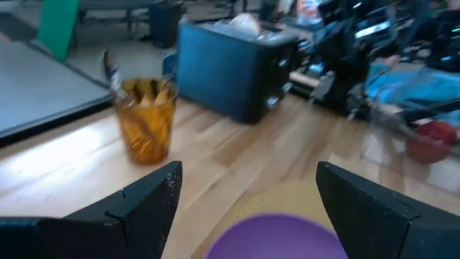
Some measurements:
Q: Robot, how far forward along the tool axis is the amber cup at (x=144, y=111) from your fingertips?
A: approx. 19.4 centimetres
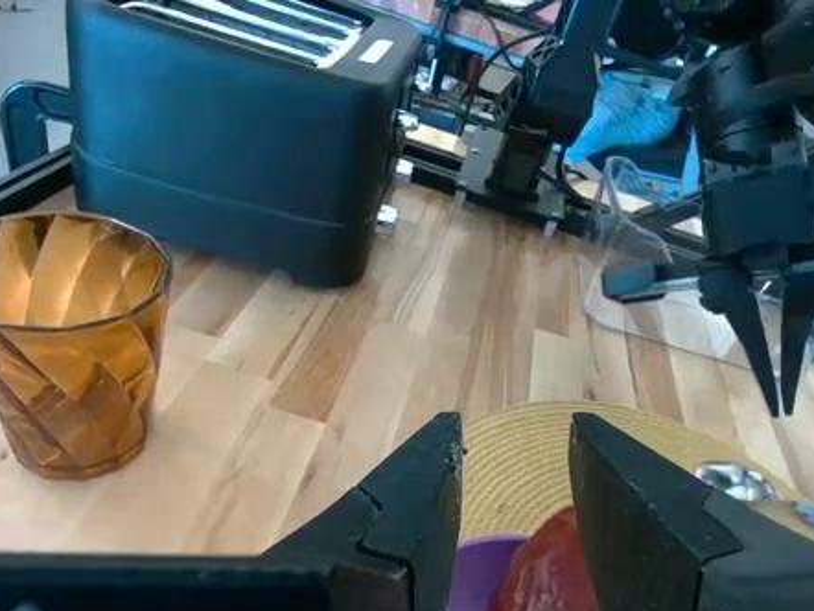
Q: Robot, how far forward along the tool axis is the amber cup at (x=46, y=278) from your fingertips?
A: approx. 19.4 centimetres
